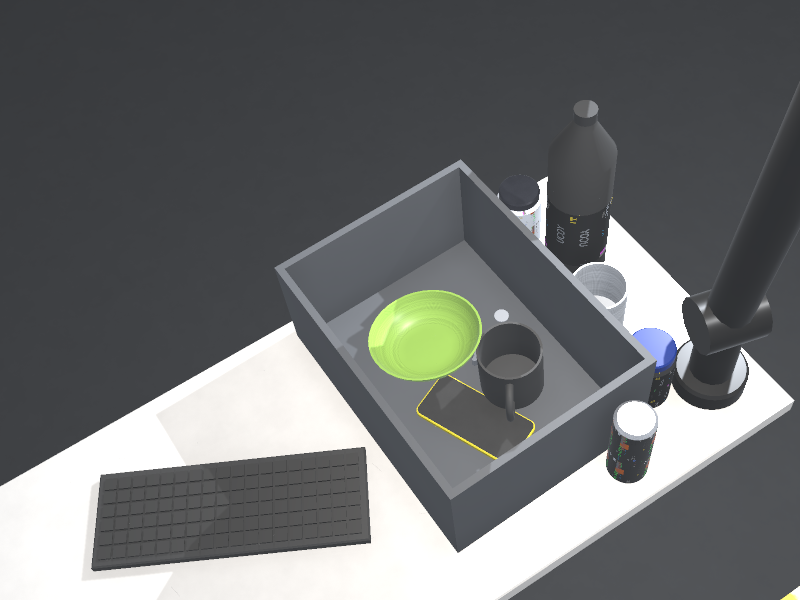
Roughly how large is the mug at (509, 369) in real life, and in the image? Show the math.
Real size ≈ 13.0 cm
Opposite edges: (507, 322), (513, 419)
Apparent size = √((513 - 507)² + (419 - 322)²) = 97 px
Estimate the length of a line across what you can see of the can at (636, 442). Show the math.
Real size ≈ 5.2 cm
Opposite edges: (610, 436), (652, 447)
Apparent size = √((652 - 610)² + (447 - 436)²) = 43 px
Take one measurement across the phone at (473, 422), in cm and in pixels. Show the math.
Real size ≈ 6.9 cm
Opposite edges: (462, 441), (487, 399)
Apparent size = √((487 - 462)² + (441 - 399)²) = 49 px
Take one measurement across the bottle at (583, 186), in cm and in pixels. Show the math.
Real size ≈ 8.4 cm
Opposite edges: (547, 185), (612, 188)
Apparent size = √((612 - 547)² + (188 - 185)²) = 65 px
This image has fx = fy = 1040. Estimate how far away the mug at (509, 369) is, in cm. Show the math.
Depth = focal length × real size / apparent size = 1040 × 13.0 / 97 = 139.4 cm
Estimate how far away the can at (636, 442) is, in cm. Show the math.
Depth = focal length × real size / apparent size = 1040 × 5.2 / 43 = 125.8 cm
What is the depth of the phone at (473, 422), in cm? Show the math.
Depth = focal length × real size / apparent size = 1040 × 6.9 / 49 = 146.4 cm
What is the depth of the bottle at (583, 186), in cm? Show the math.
Depth = focal length × real size / apparent size = 1040 × 8.4 / 65 = 134.4 cm
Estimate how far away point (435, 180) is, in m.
1.42
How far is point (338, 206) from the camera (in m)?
2.75
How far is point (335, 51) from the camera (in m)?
3.07
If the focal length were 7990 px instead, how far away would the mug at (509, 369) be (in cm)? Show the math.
Depth = focal length × real size / apparent size = 7990 × 13.0 / 97 = 1070.8 cm
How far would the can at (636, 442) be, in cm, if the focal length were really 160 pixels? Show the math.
Depth = focal length × real size / apparent size = 160 × 5.2 / 43 = 19.3 cm
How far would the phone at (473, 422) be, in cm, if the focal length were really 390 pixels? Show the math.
Depth = focal length × real size / apparent size = 390 × 6.9 / 49 = 54.9 cm
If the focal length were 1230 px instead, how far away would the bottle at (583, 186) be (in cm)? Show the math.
Depth = focal length × real size / apparent size = 1230 × 8.4 / 65 = 159.0 cm
